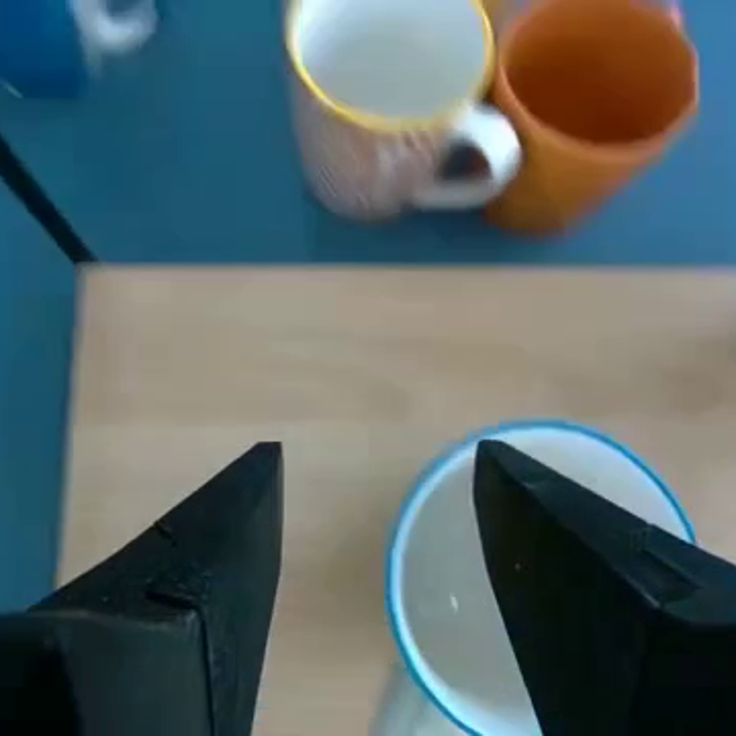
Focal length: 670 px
Cutting the print down the middle and keeping only the right piece, would you still have most of the blue mug at (41, 41)?
Answer:
No
If some code reports x(the yellow-lined mug at (391, 58)) > x(the orange mug at (595, 74)) for this photo, which way across the image, left or right, does its x-axis run?
Answer:
Left
To slide the blue mug at (41, 41) away from the orange mug at (595, 74), which way do I push it, right or left, from the camera's view?
Answer:
Left
If you swept your gaze across the photo from one side edge to the other, which edge, left or right, should you start from to reach the white handle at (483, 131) as early as possible?
Answer:
Right
If this photo were printed and then turned round through a full circle, which side would the white handle be on, left or right?
Answer:
Right
